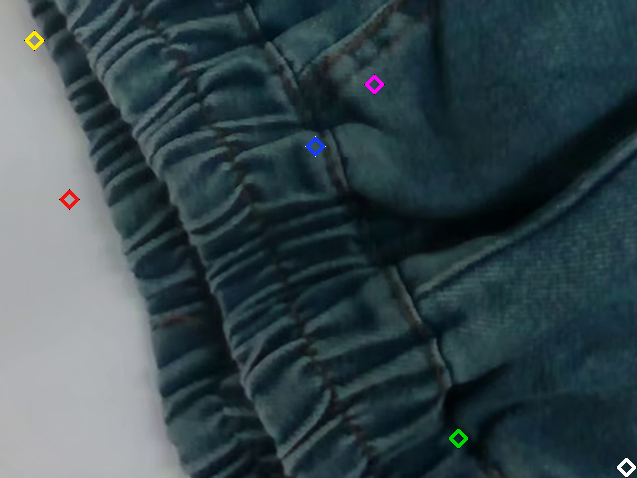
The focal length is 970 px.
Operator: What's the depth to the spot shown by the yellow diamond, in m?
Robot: 0.236 m
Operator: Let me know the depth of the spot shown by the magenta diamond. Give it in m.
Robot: 0.228 m
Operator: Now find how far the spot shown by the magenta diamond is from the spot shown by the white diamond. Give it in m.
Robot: 0.100 m
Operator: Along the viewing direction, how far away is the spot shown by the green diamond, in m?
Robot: 0.220 m
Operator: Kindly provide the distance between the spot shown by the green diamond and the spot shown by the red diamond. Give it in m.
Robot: 0.105 m
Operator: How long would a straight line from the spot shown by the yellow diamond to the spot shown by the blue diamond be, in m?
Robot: 0.076 m
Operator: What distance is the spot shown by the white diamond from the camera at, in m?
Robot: 0.218 m
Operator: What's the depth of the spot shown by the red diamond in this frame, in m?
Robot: 0.232 m
